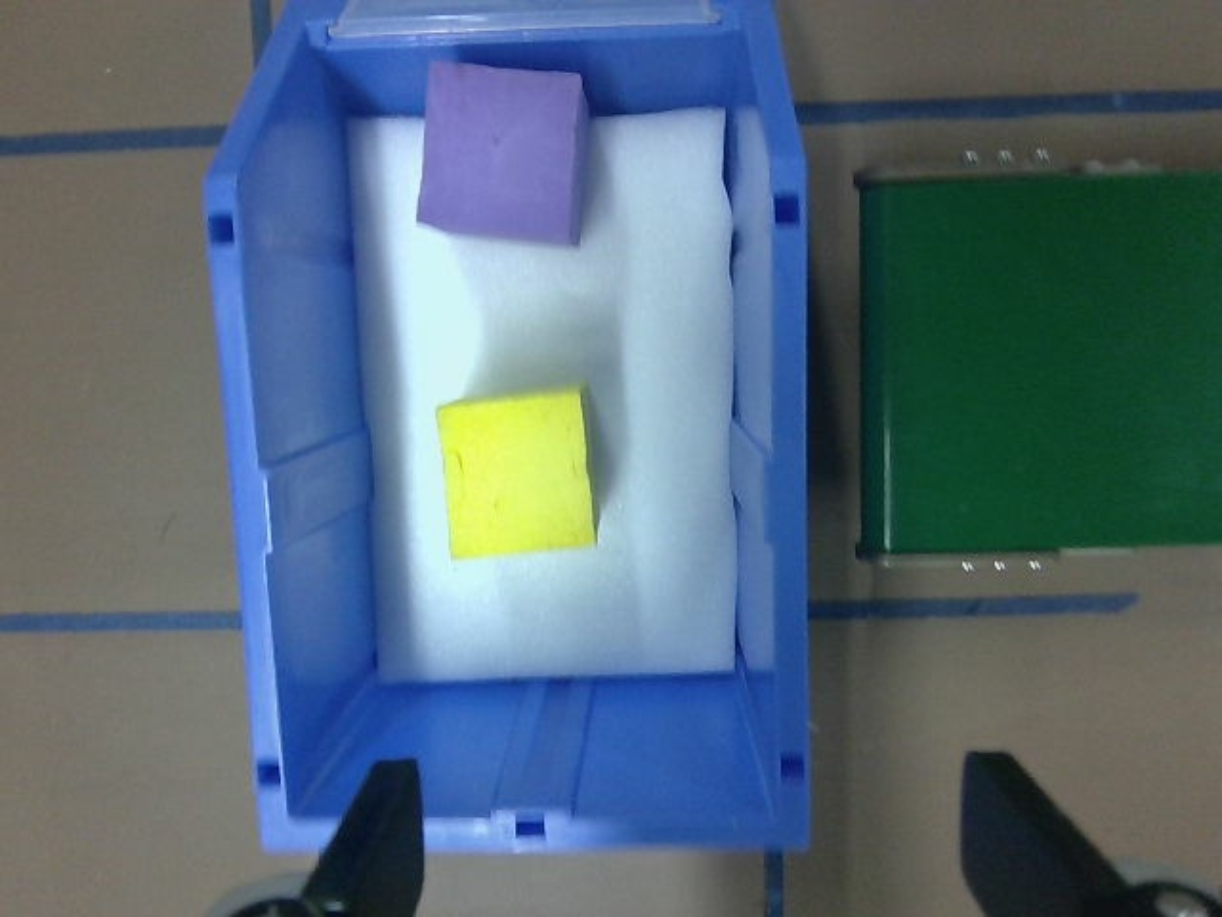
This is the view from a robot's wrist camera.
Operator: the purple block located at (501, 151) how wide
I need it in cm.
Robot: That'd be about 7cm.
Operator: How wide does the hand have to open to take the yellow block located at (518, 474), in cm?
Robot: 6cm wide.
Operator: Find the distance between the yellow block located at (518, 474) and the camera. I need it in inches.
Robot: 14in, roughly.
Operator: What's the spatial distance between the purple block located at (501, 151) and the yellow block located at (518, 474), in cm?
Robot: Somewhere around 13cm.
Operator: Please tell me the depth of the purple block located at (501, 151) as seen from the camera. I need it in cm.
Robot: 36cm or so.
